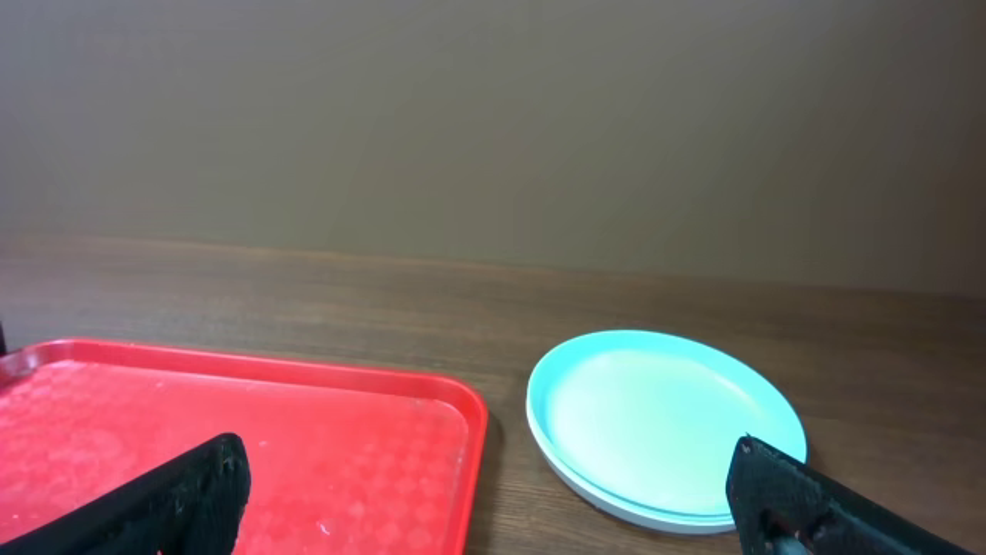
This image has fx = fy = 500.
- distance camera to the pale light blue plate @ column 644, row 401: 384mm
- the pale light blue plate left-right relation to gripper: right
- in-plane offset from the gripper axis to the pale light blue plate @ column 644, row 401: 119mm right, 176mm down
